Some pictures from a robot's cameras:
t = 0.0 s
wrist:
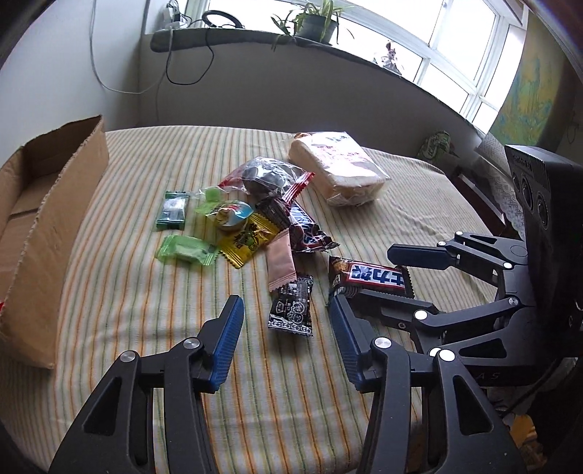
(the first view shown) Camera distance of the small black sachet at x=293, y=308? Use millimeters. Roughly 133 mm
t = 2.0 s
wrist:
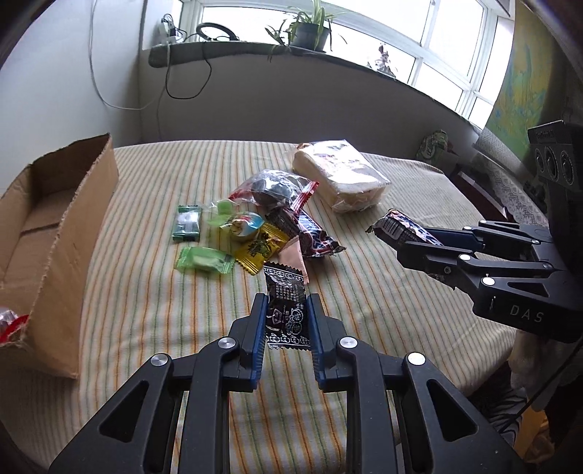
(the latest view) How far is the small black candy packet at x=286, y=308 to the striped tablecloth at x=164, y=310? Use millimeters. Roughly 85 mm
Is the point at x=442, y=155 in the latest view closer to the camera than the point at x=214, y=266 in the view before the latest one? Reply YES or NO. NO
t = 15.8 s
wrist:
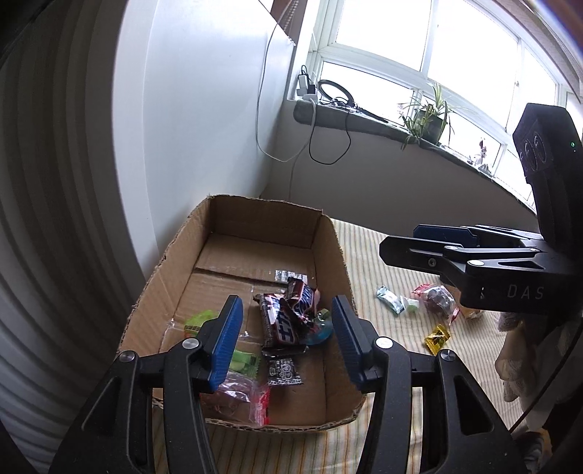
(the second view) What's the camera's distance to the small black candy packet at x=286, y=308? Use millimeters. Roughly 112 mm
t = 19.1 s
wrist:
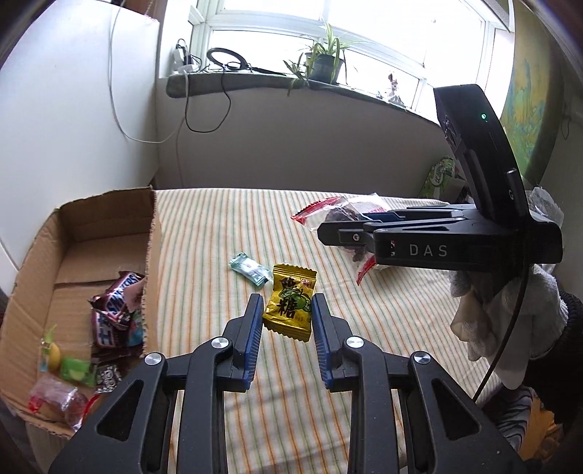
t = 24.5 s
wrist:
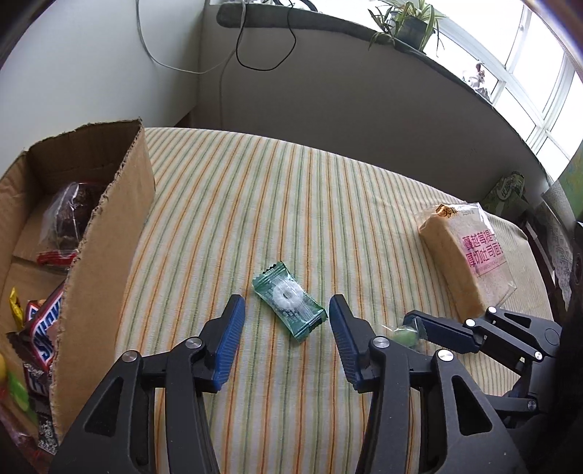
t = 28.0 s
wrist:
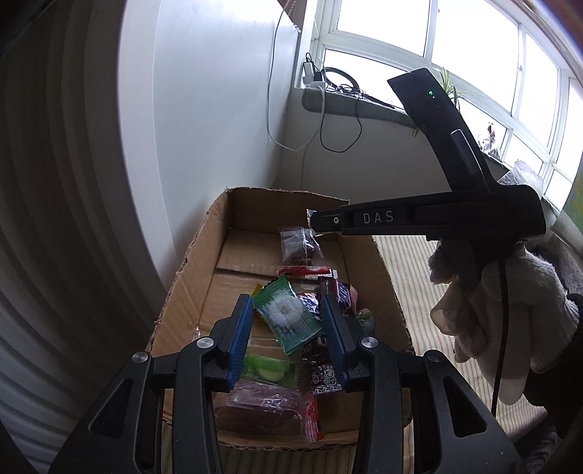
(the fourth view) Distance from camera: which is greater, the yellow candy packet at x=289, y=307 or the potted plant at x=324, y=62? The potted plant
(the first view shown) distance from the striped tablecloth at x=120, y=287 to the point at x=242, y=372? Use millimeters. Roughly 97 mm
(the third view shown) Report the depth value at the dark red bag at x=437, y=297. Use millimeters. Roughly 251 mm
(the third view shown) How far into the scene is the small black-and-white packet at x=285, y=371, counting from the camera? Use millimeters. Roughly 159 mm
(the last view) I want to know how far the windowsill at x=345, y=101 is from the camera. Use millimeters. Roughly 571 mm
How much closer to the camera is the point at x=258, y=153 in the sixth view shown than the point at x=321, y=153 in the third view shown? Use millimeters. 250 mm
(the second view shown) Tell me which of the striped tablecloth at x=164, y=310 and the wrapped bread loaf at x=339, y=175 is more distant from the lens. The wrapped bread loaf
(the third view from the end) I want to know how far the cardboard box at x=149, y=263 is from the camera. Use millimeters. Roughly 149 mm
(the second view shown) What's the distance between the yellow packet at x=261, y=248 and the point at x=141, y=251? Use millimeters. Roughly 103 mm
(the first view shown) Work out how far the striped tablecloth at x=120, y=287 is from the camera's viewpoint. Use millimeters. Roughly 118 mm
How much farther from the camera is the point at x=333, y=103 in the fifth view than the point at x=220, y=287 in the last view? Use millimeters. 269 mm
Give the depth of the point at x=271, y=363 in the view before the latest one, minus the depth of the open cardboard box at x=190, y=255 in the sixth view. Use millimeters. -65 mm
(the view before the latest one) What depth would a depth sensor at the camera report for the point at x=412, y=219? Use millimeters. Roughly 196 mm
